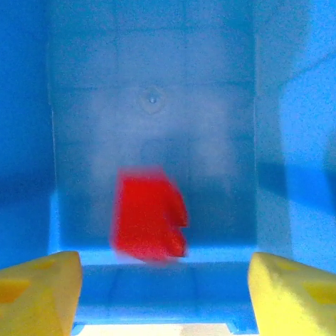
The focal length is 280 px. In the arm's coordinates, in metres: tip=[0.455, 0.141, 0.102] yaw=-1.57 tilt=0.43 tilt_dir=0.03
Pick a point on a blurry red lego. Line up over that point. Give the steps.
Blurry red lego: at (148, 216)
Where the gripper would land: (166, 229)
Gap right in the image ≈ -0.009 m
Gap up in the image ≈ 0.006 m
Image right, in the arm's axes = (cos(yaw), sin(yaw)) = (cos(-1.57), sin(-1.57)) = (0.001, -1.000)
Image up, in the arm's axes = (-sin(yaw), cos(yaw)) = (1.000, 0.001)
Move = gap right × image right + gap up × image up = -0.009 × (0.001, -1.000) + 0.006 × (1.000, 0.001) = (0.006, 0.009) m
Goal = tip + move = (0.455, 0.141) + (0.006, 0.009) = (0.461, 0.150) m
Distance to move = √(0.006² + 0.009²) = 0.011 m
Lined up to begin with (within 0.02 m)? 0.011 < 0.02, so yes
